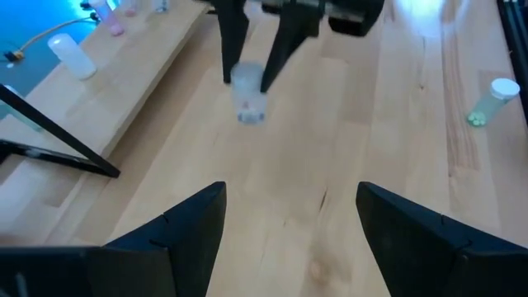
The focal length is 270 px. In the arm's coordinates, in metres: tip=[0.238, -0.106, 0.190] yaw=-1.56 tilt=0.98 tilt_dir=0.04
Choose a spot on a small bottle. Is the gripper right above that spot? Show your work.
Small bottle: pixel (505, 89)
Where the gripper would land: (287, 284)
Error right in the picture ≈ 0.256 m
Error up in the picture ≈ 0.182 m
Picture right, in the arm's axes = (cos(yaw), sin(yaw)) = (cos(-1.56), sin(-1.56)) = (0.011, -1.000)
Picture up, in the arm's axes = (-sin(yaw), cos(yaw)) = (1.000, 0.011)
Move = error right × picture right + error up × picture up = 0.256 × (0.011, -1.000) + 0.182 × (1.000, 0.011) = (0.185, -0.254) m
Goal = tip + move = (0.238, -0.106) + (0.185, -0.254) = (0.423, -0.360) m
Length of the move = √(0.185² + (-0.254)²) = 0.314 m
Lined up (within 0.02 m)? 0.314 ≥ 0.02, so no
